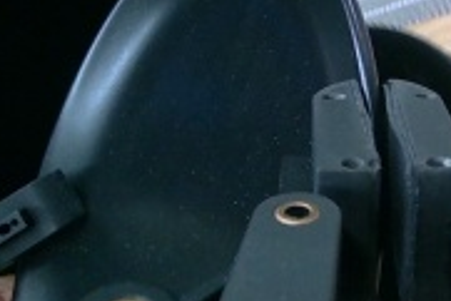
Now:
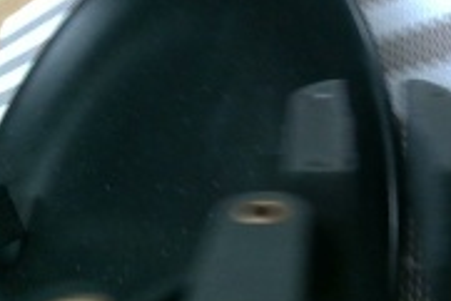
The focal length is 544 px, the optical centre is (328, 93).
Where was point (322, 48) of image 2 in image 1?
moved
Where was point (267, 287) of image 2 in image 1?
on the gripper
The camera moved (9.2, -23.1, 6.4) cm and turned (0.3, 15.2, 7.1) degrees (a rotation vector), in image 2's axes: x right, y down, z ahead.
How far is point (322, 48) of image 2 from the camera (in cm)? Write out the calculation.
Match in image 1: it moved, so can't triangulate
Depth ≈ 13.3 cm
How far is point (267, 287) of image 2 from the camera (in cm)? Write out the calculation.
Match in image 1: it moves with the camera, so can't triangulate
Depth ≈ 5.8 cm
